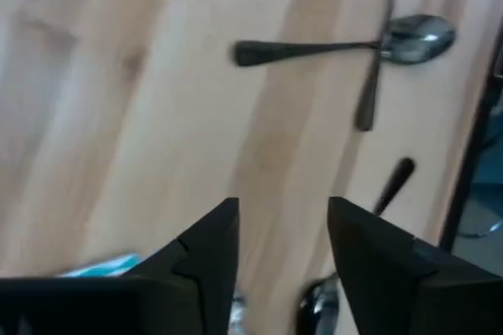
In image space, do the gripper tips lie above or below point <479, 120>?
below
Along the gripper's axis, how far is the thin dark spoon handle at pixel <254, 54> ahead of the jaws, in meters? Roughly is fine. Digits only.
0.17
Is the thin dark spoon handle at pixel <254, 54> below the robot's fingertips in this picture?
no
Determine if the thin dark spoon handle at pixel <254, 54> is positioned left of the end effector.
yes
